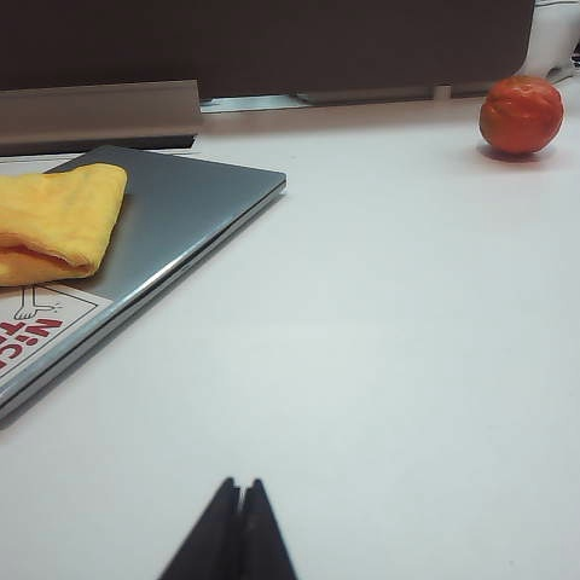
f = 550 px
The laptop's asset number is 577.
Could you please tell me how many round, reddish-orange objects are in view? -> There is one round, reddish-orange object in view.
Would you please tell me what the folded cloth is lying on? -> The folded cloth is lying on the closed laptop.
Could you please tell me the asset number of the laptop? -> Asset number 577
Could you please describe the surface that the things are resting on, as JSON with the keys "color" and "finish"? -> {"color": "white", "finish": "smooth"}
What is the distance that the fingertips are from the laptop seen at x=174, y=213? Reply in plain English. -> The straight-line distance between the gripper tips and the laptop seen at x=174, y=213 is 388 mm.
How far across, left or right, is the white sticker seen at x=3, y=332 from the jaws? Reply in plain English. -> The lateral offset of the white sticker seen at x=3, y=332 from the gripper fingertips is 172 mm to the left.
